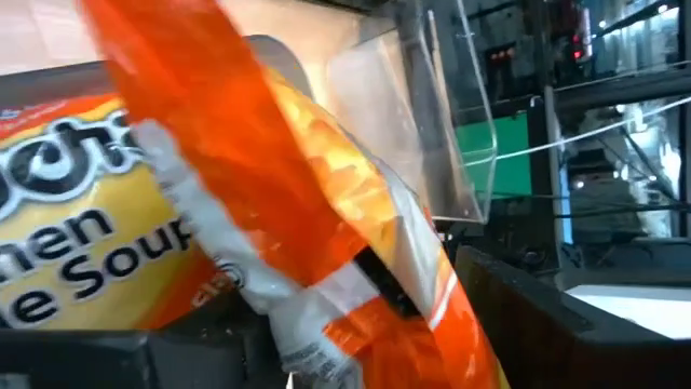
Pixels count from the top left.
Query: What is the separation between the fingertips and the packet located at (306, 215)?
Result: About 4.8 centimetres.
